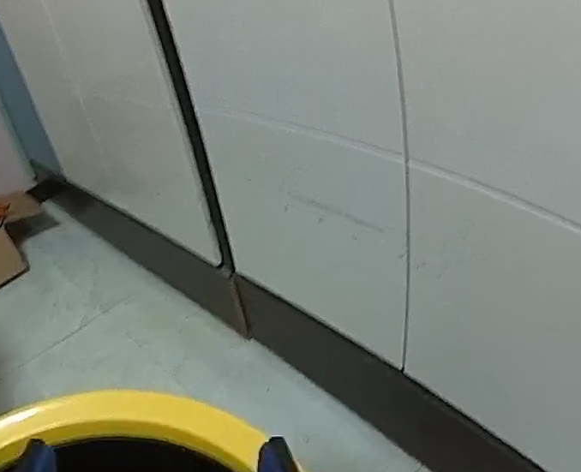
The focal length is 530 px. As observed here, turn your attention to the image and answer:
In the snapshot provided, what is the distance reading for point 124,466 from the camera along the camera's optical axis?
28.4 centimetres

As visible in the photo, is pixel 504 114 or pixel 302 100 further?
pixel 302 100

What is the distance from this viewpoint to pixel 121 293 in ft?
4.126

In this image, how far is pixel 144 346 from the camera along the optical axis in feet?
3.573

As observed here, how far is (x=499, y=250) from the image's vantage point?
488mm

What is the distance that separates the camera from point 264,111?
0.653 meters

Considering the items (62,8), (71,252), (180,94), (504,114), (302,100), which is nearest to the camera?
(504,114)

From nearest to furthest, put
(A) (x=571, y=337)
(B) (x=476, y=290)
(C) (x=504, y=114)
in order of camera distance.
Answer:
1. (C) (x=504, y=114)
2. (A) (x=571, y=337)
3. (B) (x=476, y=290)

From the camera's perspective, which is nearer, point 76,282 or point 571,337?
point 571,337

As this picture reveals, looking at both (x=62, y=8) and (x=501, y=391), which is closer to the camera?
(x=501, y=391)

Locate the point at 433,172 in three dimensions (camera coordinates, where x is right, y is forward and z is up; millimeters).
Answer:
(142, 506, 64)

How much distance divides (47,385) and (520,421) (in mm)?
935

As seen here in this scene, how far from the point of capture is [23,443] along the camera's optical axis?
0.265m

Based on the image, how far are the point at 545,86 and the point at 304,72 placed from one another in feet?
0.896

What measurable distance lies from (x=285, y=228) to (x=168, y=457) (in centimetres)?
49.9

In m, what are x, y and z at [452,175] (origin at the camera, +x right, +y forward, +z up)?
(0.159, 0.494, 0.061)

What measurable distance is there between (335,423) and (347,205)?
433 millimetres

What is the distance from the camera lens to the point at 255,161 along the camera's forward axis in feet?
2.369

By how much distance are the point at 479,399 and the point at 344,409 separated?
1.139 feet

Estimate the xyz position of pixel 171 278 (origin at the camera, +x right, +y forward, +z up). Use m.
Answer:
(-0.278, 1.212, -0.100)

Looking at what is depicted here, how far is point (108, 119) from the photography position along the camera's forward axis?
0.995 m

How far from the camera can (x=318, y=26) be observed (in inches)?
20.25

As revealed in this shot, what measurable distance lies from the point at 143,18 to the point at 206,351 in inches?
26.10
